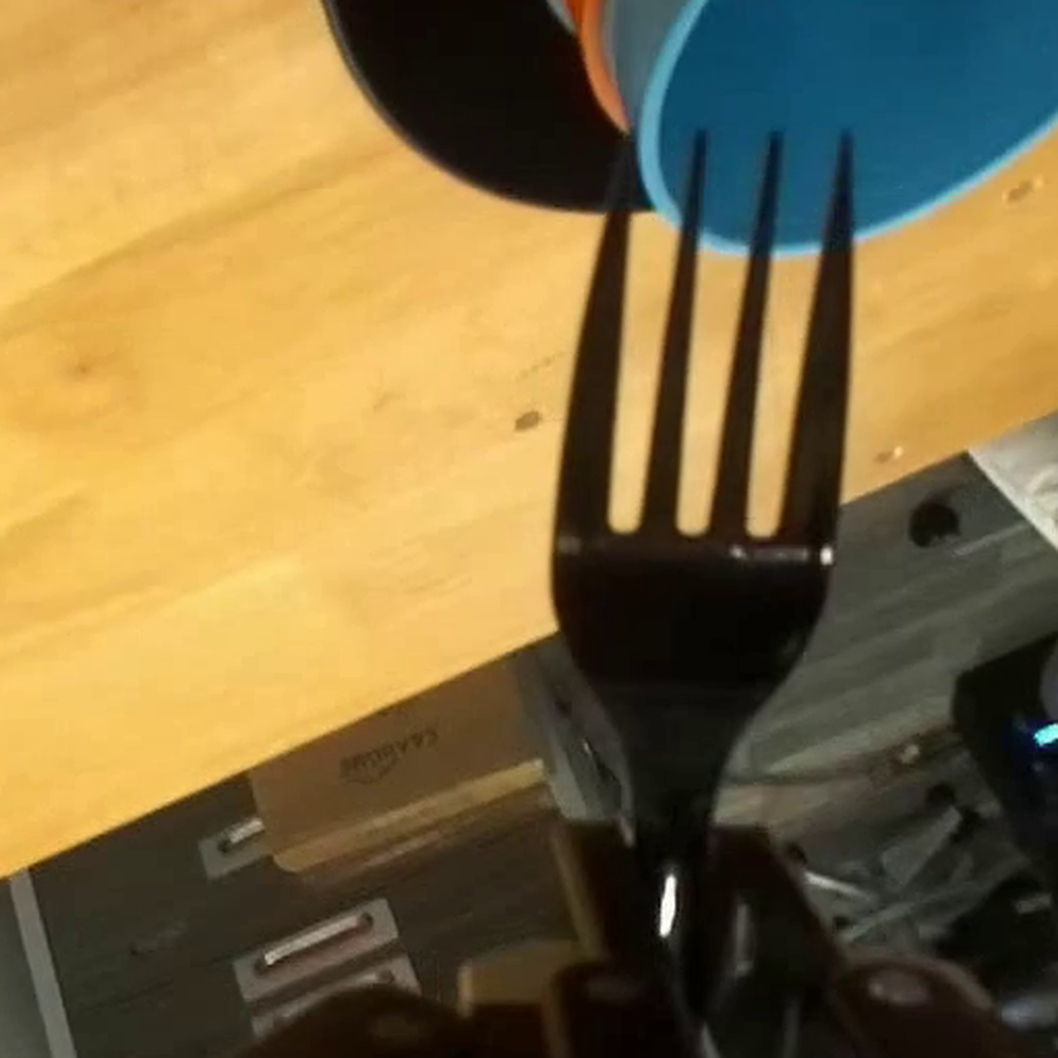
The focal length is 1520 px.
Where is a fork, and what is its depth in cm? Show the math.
Location: (690, 607)
Edge pixels: (554, 550), (829, 574)
Apparent size = sqrt((829 - 554)**2 + (574 - 550)**2) = 276 px
Real size ~ 2.9 cm
Depth = focal length * real size / apparent size = 1520 * 2.9 / 276 = 16.0 cm
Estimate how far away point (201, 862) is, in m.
2.007
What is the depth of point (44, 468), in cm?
42.0
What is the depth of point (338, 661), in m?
0.576
